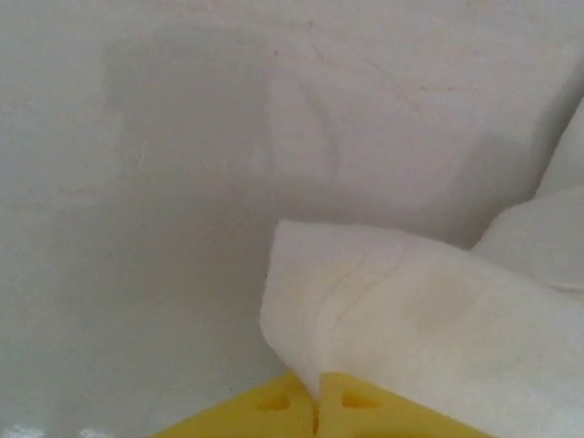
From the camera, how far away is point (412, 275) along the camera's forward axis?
0.10 m

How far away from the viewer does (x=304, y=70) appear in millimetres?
105

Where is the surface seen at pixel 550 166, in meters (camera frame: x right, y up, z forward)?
(0.055, 0.011, 0.117)

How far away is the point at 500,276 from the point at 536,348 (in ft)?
0.05

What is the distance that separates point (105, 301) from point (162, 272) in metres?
0.01

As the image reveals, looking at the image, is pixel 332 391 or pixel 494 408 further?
pixel 494 408

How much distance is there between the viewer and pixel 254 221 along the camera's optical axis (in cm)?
10.9

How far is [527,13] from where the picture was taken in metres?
0.11

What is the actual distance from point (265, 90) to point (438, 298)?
0.05 metres

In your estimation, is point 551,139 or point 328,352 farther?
point 551,139

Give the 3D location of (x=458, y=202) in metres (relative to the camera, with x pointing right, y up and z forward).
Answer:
(0.035, 0.003, 0.116)

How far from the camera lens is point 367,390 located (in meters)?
0.08

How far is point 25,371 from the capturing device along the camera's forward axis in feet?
0.35

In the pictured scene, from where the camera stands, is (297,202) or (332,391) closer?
(332,391)

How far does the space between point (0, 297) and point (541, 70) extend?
11.4 cm

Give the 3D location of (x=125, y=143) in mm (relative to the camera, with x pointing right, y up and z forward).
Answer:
(-30, 14, 102)

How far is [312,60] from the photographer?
0.10m

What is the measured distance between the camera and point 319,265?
0.10m

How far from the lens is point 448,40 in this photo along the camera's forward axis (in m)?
0.11
